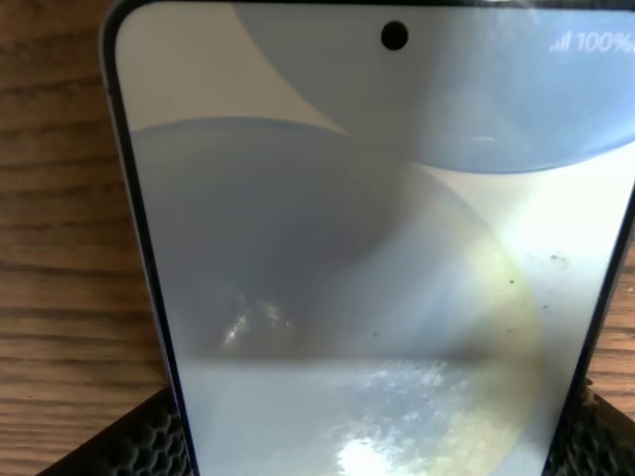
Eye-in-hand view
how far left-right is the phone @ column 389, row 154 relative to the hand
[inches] 0.2in to the right.
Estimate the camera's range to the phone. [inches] 2.4in.
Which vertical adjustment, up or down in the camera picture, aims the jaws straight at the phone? Up.
